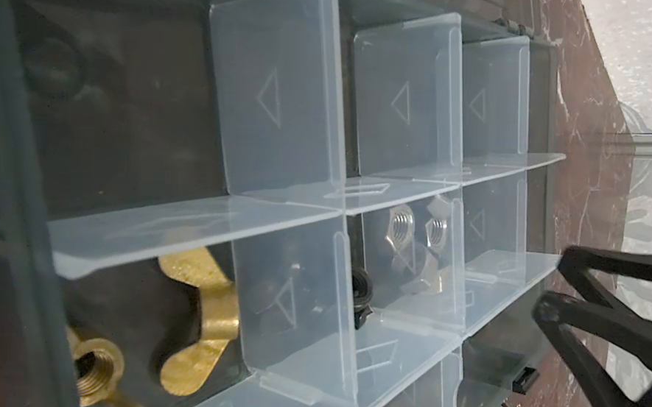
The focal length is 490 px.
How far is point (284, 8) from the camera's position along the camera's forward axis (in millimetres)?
153

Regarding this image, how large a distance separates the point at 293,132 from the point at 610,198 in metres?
0.66

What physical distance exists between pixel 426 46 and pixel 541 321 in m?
0.13

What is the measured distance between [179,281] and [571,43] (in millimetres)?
458

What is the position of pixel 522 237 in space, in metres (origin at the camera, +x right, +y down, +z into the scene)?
(0.109, 0.018, 0.260)

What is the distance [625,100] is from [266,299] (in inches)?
29.55

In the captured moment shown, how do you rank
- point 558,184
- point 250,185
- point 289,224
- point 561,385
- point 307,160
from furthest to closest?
point 561,385
point 558,184
point 250,185
point 307,160
point 289,224

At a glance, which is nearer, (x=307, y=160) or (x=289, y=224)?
(x=289, y=224)

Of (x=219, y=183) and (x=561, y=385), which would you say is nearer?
(x=219, y=183)

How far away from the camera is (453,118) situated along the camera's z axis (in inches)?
7.85

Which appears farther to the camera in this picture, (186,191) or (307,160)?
(186,191)

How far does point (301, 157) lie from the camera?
15.7 cm

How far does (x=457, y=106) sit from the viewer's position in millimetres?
199

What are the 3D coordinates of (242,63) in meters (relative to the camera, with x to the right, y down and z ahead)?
(-0.025, -0.041, 0.170)

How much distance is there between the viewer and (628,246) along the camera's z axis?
786mm

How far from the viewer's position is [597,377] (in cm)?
20.4

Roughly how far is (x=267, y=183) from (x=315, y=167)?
2.3 centimetres

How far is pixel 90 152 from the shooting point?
15.6 cm

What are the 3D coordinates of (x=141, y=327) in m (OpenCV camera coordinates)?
(-0.056, 0.037, 0.167)

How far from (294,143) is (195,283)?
53 millimetres

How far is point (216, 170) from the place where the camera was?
0.18 metres

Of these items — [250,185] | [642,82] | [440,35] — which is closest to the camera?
[250,185]

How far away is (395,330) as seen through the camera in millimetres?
221
